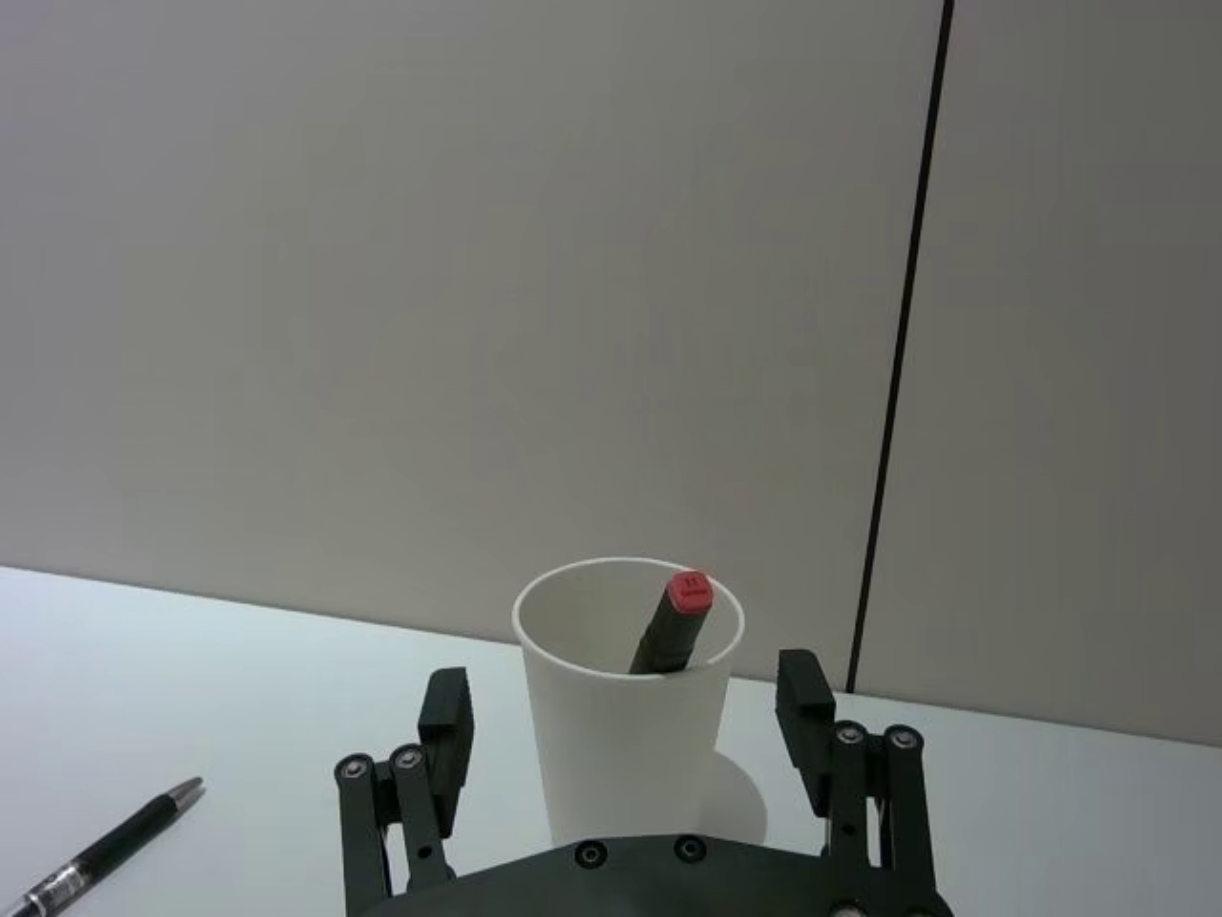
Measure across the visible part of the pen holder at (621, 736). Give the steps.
Physical span ≈ 7.2 cm
Opposite edges: (531, 707), (726, 685)
Span in pixels = √((726 - 531)² + (707 - 685)²) = 196 px
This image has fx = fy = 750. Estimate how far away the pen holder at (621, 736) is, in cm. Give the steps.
Depth = focal length × physical span / span in pixels = 750 × 7.2 / 196 = 27.6 cm
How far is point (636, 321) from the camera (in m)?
0.38
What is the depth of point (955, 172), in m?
0.32
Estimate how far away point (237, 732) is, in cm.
39.1
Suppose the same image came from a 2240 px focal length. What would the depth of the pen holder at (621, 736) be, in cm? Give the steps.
Depth = focal length × physical span / span in pixels = 2240 × 7.2 / 196 = 82.3 cm
